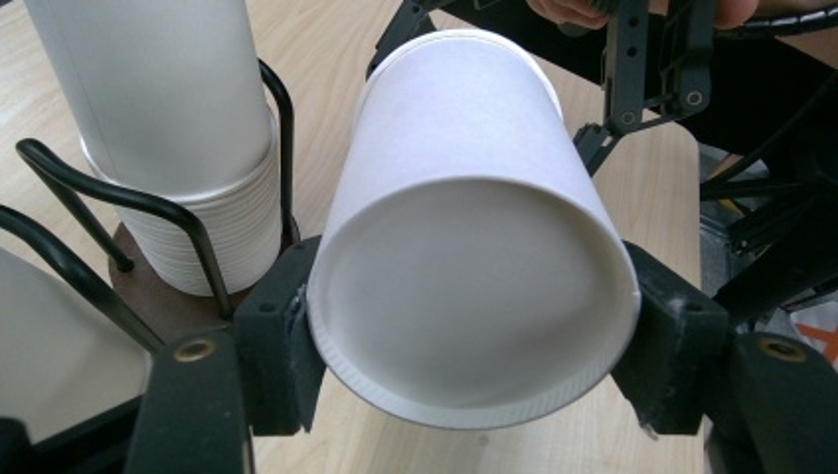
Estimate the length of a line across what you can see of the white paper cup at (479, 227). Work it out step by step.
Real span ≈ 5.3 cm
Edges: (308, 304), (590, 178)
Span in pixels = √((590 − 308)² + (304 − 178)²) = 309 px
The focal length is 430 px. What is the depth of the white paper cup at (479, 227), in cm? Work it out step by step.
Depth = focal length × real span ÷ span in pixels = 430 × 5.3 ÷ 309 = 7.4 cm
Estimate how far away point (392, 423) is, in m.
0.25
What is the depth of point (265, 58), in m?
0.37
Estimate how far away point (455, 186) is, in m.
0.07
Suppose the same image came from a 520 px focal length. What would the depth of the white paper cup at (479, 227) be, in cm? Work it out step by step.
Depth = focal length × real span ÷ span in pixels = 520 × 5.3 ÷ 309 = 8.9 cm
